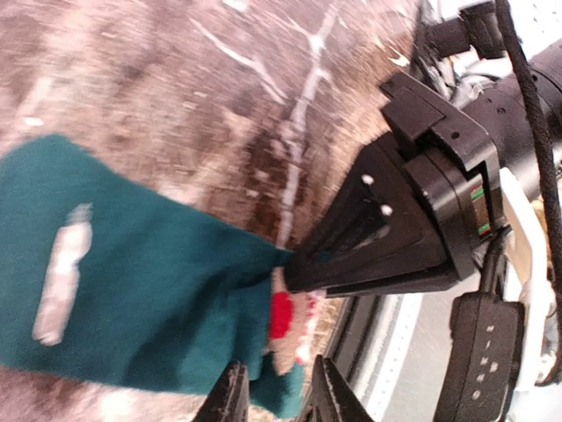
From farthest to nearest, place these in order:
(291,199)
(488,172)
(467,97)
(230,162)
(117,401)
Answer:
(467,97) > (291,199) > (230,162) > (117,401) > (488,172)

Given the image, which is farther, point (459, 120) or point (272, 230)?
point (272, 230)

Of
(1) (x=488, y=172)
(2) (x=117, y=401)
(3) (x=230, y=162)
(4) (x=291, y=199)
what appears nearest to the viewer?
(1) (x=488, y=172)

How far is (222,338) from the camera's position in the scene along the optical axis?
131 mm

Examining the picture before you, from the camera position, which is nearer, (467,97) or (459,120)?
(459,120)

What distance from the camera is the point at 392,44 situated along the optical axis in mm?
291

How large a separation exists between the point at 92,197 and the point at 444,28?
0.479 meters

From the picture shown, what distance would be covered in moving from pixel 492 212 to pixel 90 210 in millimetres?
144

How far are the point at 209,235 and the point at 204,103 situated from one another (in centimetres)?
6.3

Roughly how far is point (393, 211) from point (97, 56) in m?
0.138

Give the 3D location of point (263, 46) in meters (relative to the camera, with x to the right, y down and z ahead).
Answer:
(-0.006, -0.100, 0.163)

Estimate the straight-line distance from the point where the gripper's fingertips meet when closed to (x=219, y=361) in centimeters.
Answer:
5.0

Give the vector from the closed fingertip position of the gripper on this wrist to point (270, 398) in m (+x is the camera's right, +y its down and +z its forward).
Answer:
(-0.004, 0.038, 0.036)

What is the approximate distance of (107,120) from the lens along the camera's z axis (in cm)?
10.6

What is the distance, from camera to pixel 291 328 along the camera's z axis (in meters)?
0.133

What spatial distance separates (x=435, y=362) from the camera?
31.5cm

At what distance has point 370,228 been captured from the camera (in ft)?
0.484

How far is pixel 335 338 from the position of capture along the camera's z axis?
0.191 m

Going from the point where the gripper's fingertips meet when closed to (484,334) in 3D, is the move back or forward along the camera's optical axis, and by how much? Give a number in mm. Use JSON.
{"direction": "back", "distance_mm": 20}

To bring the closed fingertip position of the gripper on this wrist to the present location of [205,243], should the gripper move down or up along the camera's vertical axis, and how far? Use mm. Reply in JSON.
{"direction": "up", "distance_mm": 38}

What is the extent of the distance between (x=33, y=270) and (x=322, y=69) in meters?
0.208

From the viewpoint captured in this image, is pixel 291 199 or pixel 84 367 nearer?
pixel 84 367

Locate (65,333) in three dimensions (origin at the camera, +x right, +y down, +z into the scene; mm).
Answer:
(-77, 45, 87)

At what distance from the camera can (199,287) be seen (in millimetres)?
127

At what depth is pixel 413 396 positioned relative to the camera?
0.895 feet

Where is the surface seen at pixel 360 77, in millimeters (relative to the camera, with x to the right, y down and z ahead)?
(74, -114, 232)

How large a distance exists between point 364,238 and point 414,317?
0.571 ft
